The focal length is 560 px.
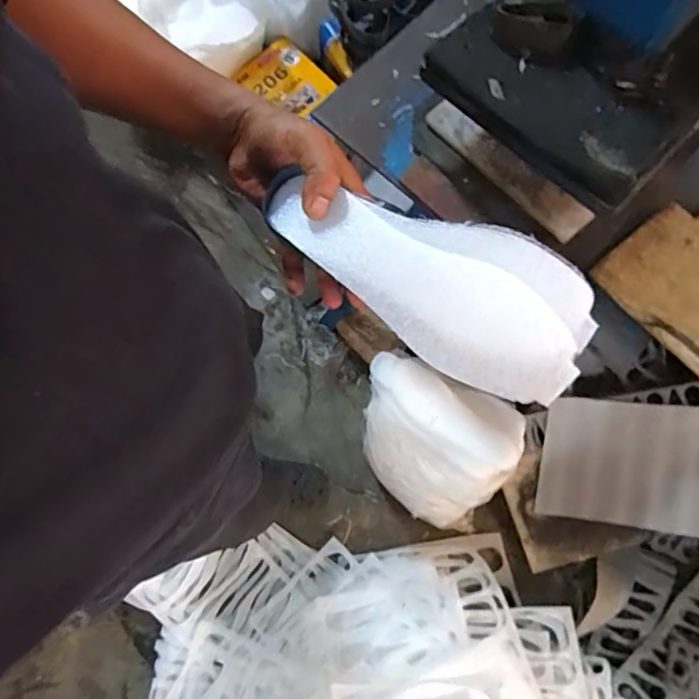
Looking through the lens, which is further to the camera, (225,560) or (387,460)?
(225,560)

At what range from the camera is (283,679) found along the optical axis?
109.1 centimetres

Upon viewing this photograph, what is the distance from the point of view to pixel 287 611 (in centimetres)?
119.9

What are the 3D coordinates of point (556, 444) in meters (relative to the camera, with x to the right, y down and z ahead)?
(0.470, 0.216, 1.275)

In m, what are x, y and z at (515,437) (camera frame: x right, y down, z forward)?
(0.295, 0.157, 0.999)

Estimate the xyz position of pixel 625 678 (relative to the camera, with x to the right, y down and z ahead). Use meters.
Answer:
(0.556, 0.663, 1.132)

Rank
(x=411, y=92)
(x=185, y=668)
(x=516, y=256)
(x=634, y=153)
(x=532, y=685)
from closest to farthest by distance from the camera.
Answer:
1. (x=516, y=256)
2. (x=634, y=153)
3. (x=411, y=92)
4. (x=532, y=685)
5. (x=185, y=668)

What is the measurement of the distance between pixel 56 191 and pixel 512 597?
1.22m

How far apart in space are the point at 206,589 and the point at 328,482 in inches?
13.86

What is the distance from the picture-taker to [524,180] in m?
0.67

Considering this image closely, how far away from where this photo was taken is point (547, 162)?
1.874ft

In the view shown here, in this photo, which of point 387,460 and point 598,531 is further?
point 598,531

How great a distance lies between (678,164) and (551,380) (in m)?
0.45

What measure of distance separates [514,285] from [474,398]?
0.67 metres

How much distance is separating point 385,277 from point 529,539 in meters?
1.07

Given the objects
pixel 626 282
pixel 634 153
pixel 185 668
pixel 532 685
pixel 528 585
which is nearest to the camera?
pixel 634 153

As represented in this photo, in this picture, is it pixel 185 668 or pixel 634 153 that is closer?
pixel 634 153

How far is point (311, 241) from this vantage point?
0.41 meters

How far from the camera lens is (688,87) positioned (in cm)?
60.4

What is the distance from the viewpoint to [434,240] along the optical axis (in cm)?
40.6

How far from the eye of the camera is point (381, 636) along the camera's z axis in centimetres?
106.9

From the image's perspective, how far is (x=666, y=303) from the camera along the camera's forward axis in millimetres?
638

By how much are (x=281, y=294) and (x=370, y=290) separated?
1.09 meters
